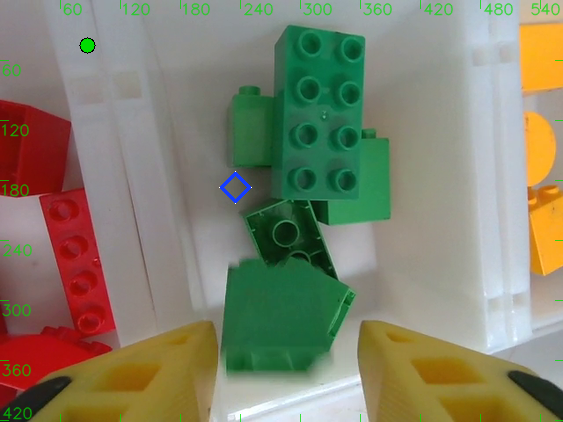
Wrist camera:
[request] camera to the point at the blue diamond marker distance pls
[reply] About 17.6cm.
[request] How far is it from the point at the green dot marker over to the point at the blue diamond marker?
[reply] About 9.7cm.
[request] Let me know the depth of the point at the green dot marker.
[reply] About 8.8cm.
